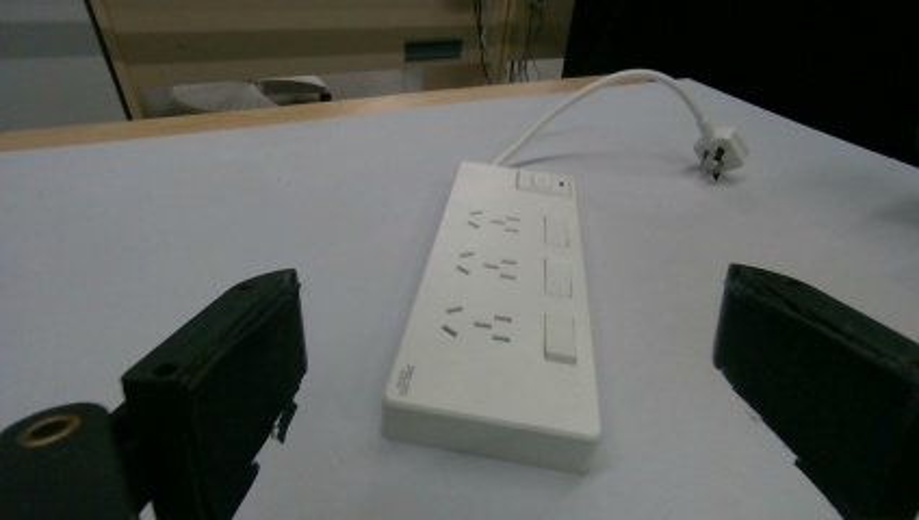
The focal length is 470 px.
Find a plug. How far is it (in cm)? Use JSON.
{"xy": [722, 150], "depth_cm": 39.9}
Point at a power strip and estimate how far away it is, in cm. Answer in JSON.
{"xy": [493, 380], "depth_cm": 19.3}
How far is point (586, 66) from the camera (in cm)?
154.8
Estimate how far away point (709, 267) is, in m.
0.311
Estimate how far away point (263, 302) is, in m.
0.079
